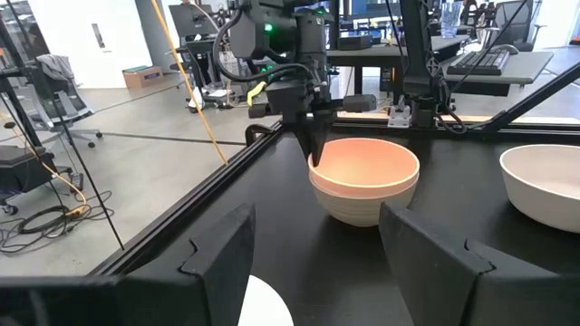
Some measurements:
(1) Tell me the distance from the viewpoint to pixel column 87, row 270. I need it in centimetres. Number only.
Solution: 170.9
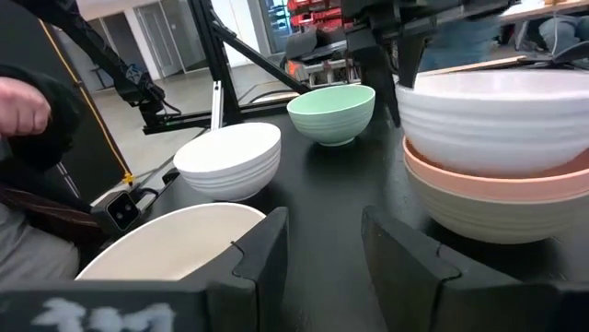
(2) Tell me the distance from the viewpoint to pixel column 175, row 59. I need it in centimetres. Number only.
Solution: 525.6
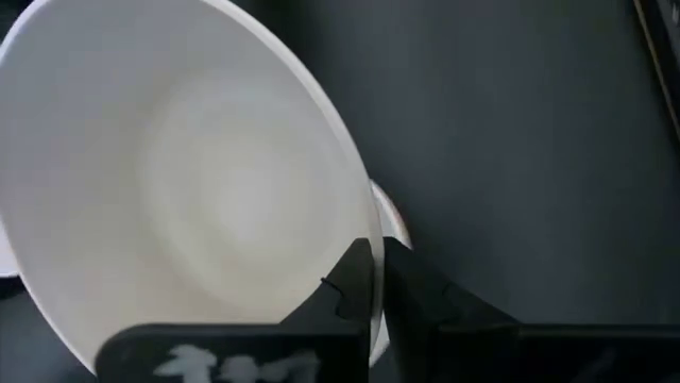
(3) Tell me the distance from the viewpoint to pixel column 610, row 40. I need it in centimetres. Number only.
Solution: 28.2
